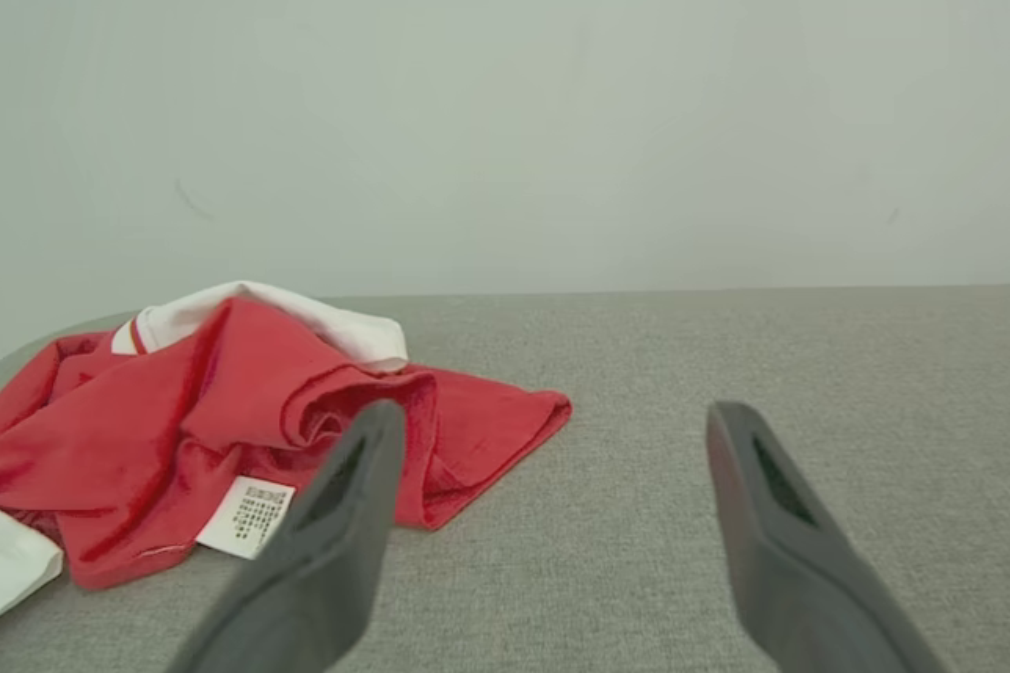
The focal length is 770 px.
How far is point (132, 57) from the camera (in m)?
0.556
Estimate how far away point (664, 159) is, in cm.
60.0
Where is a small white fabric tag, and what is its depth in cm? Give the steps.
Position in the image: (228, 526)
Edges: (223, 551), (270, 482)
Span in pixels = √((270 − 223)² + (551 − 482)²) = 83 px
Physical span ≈ 2.6 cm
Depth = focal length × physical span ÷ span in pixels = 770 × 2.6 ÷ 83 = 24.1 cm
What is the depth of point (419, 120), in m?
0.582
